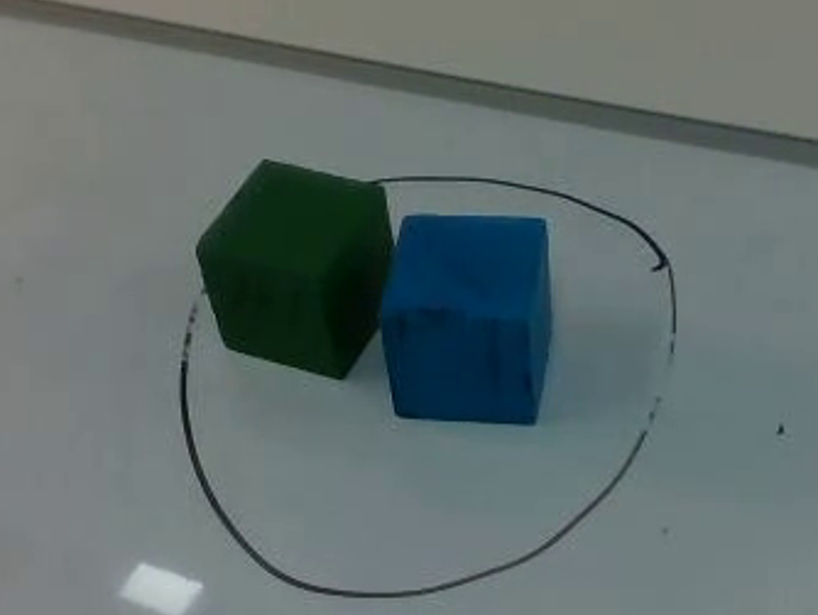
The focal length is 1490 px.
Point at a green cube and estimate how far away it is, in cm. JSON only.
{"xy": [295, 253], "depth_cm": 48.8}
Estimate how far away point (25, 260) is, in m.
0.572
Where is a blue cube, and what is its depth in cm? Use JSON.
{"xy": [464, 307], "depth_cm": 46.2}
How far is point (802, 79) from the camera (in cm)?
61.8
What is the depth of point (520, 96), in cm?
61.7
